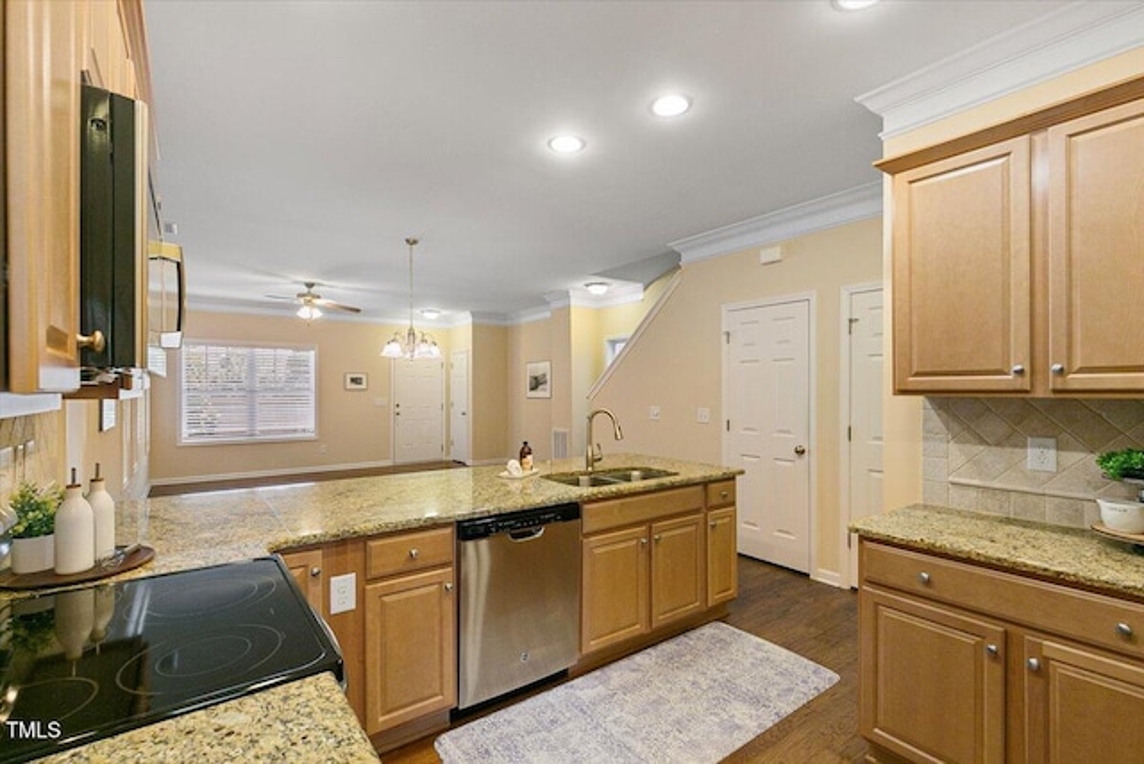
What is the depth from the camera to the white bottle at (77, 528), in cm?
133.5
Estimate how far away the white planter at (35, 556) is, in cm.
131.8
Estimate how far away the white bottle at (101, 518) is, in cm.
143.1
